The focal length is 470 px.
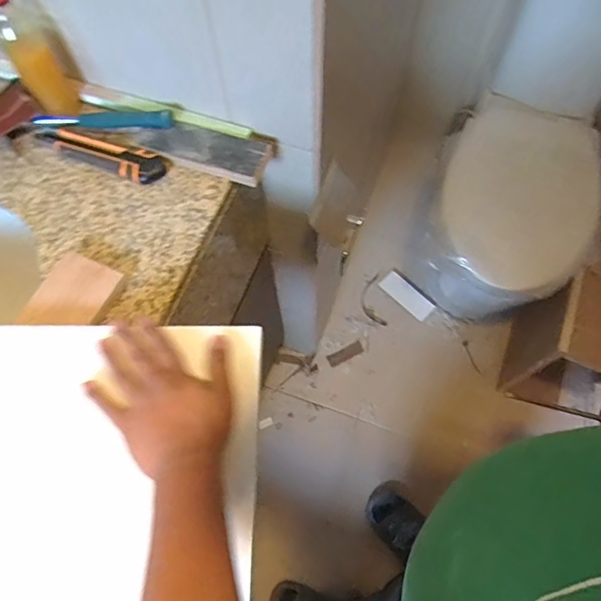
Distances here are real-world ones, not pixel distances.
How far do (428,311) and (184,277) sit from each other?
1.04 meters

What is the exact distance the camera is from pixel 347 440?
134.8 cm

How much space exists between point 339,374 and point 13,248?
2.966 feet

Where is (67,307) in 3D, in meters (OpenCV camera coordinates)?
(-0.259, 0.008, 0.527)

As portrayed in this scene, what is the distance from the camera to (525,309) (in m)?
1.37

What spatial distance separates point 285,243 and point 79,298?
0.44 m

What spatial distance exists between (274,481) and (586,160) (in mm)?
1189

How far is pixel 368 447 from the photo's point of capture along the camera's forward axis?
1338 millimetres

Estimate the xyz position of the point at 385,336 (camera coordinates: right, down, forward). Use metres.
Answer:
(0.264, 0.110, 1.461)

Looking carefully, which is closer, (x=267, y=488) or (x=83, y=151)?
(x=83, y=151)

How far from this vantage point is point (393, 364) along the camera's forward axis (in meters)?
1.44

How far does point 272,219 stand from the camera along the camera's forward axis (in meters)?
0.85

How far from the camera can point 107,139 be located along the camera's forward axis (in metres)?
0.64

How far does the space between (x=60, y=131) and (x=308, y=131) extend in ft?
1.13

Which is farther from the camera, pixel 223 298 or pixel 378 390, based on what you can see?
pixel 378 390

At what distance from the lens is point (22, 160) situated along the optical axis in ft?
2.12

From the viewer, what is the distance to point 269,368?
140.8 centimetres

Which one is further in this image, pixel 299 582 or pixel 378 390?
pixel 378 390

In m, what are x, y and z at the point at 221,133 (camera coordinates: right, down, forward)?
(-0.106, -0.223, 0.633)

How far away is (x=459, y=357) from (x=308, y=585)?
2.501ft

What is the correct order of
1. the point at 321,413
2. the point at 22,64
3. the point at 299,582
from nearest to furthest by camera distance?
the point at 22,64, the point at 299,582, the point at 321,413

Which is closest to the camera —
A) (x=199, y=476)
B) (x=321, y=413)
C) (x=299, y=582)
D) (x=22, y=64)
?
(x=199, y=476)

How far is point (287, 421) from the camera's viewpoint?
1.36 m
